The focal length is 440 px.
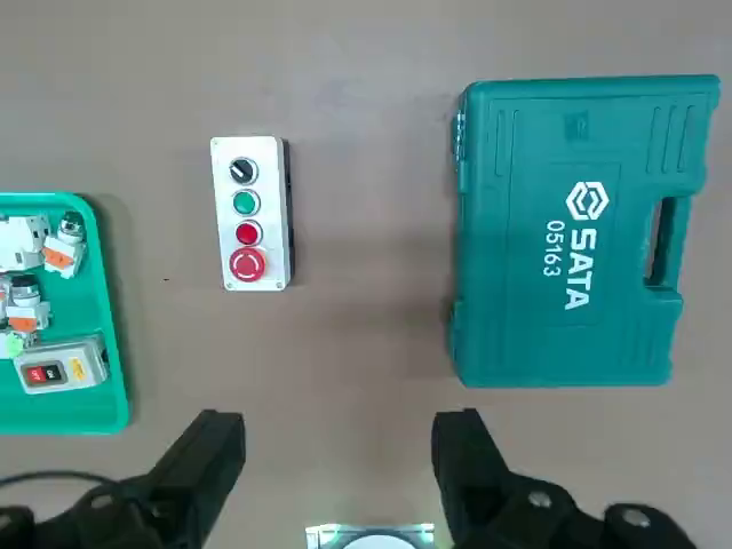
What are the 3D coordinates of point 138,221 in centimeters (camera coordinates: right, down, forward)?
(-29.2, -7.4, 55.8)

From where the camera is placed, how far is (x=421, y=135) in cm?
52.0

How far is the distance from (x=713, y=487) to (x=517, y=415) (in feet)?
1.042

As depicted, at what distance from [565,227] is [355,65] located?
29.6cm

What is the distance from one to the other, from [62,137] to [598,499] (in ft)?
2.887

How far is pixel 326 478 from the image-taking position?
2.148 ft

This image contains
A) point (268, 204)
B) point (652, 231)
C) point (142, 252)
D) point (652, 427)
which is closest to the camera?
point (268, 204)

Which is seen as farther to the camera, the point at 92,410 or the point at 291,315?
the point at 92,410

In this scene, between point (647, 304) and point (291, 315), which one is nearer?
point (647, 304)

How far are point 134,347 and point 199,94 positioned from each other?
1.137ft

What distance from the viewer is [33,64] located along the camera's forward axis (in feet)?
1.674

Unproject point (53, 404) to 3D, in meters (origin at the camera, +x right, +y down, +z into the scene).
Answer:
(-0.452, 0.179, 0.626)

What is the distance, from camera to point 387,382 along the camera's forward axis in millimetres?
609

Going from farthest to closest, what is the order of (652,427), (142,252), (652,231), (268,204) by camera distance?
(652,427), (142,252), (652,231), (268,204)

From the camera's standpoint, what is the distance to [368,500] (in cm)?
66.4

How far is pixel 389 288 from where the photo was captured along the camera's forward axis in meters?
0.572

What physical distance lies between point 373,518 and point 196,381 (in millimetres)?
339

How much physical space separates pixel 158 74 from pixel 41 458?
0.582m

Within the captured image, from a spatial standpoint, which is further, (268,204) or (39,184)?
(39,184)

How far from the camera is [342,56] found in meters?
0.499

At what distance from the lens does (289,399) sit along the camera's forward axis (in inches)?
24.43

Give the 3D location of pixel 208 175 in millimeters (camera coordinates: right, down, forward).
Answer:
(-197, -127, 539)

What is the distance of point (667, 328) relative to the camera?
50.4cm
